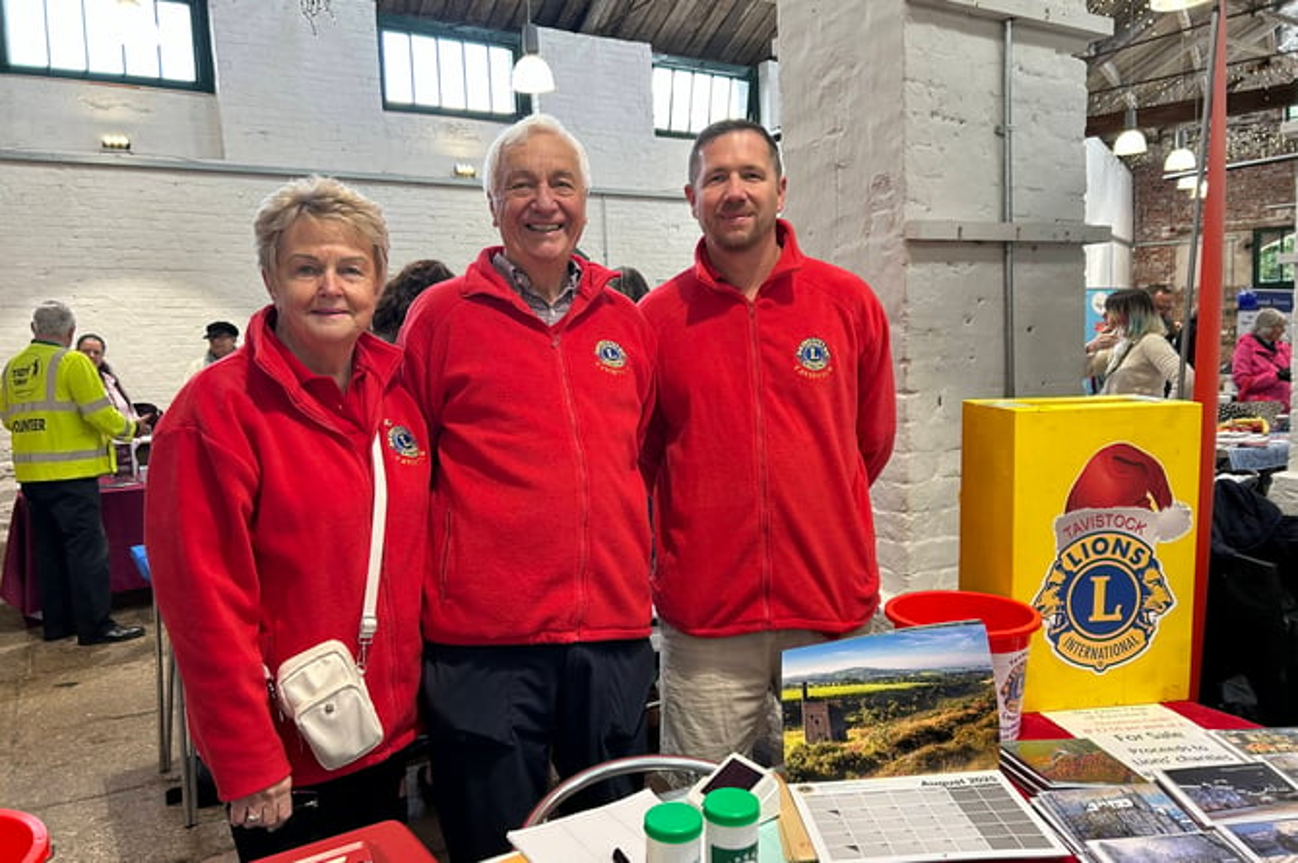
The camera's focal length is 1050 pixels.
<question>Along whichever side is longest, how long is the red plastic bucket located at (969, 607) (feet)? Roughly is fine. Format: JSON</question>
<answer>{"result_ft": 1}</answer>
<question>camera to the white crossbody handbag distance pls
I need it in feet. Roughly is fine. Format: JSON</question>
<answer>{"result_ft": 6}</answer>
